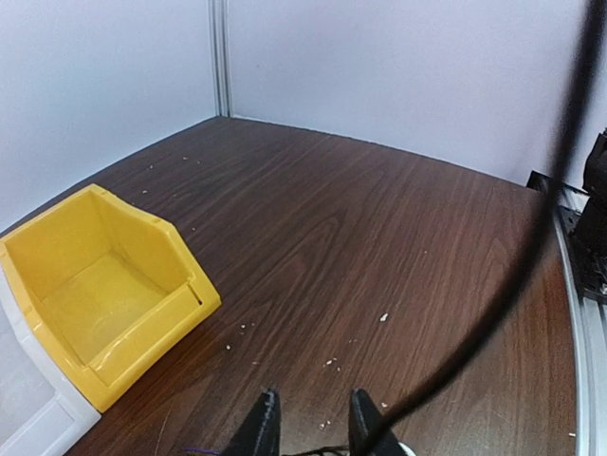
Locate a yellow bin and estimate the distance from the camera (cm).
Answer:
(105,286), 26.0 cm

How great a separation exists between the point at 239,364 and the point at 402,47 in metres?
0.55

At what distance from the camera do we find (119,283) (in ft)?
0.87

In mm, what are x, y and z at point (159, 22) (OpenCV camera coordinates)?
(-302, -428, 488)

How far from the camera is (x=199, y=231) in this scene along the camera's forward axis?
0.34 meters

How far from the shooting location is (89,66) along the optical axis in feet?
1.33

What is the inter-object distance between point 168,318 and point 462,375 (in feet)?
0.70

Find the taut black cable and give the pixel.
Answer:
(531, 257)

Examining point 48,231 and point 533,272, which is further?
point 533,272

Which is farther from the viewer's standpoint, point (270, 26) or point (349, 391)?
point (270, 26)

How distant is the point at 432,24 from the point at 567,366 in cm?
53.0

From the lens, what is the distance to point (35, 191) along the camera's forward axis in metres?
0.39

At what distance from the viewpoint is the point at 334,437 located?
171 mm

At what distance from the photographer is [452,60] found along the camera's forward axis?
456mm

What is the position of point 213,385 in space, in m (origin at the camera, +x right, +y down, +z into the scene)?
(-0.067, 0.102, 0.198)

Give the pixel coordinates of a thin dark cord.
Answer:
(327, 448)

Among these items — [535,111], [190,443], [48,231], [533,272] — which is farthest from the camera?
[535,111]

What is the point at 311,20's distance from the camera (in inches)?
20.77

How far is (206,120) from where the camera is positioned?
0.67 metres

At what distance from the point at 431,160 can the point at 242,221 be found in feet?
1.12
